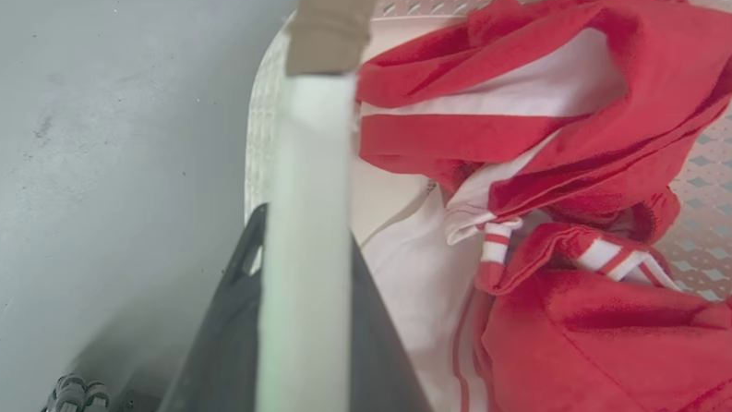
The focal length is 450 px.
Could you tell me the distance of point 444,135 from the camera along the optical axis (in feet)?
0.716

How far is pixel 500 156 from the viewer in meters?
0.212

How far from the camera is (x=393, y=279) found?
0.256 m

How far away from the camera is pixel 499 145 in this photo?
21.2 cm

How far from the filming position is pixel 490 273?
0.226 meters

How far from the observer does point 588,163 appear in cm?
21.5

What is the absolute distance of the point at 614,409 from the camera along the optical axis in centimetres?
21.5

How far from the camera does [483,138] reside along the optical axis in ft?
0.699

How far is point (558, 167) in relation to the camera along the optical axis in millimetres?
212
